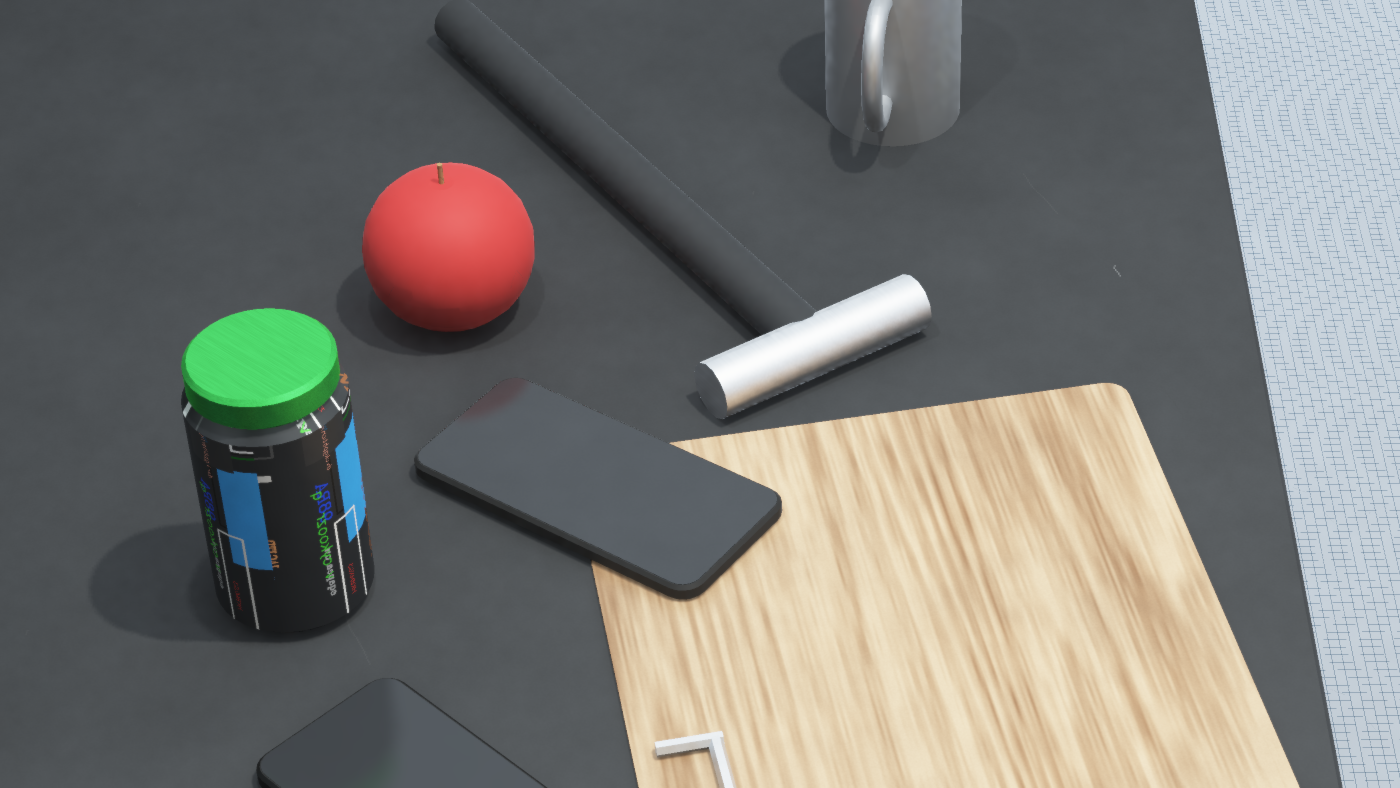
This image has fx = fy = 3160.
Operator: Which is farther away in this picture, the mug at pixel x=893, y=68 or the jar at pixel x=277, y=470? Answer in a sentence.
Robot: Checking the mug at pixel x=893, y=68 against the jar at pixel x=277, y=470, the farther from the camera turns out to be the mug.
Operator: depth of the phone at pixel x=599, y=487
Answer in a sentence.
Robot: The depth of the phone at pixel x=599, y=487 is 135 cm.
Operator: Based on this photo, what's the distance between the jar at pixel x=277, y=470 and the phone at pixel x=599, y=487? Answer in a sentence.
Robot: A straight line from the jar at pixel x=277, y=470 to the phone at pixel x=599, y=487 would be 17 cm long.
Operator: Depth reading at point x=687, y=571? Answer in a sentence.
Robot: Relative to the camera, point x=687, y=571 sits at a depth of 130 cm.
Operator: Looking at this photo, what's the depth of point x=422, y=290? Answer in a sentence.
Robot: The camera sees point x=422, y=290 at a depth of 141 cm.
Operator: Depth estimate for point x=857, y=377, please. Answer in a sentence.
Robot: Seen from the camera, point x=857, y=377 lies at a depth of 141 cm.
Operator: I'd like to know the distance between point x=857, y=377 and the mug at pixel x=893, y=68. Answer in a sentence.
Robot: In the real scene, point x=857, y=377 and the mug at pixel x=893, y=68 are separated by 19 cm, point to point.
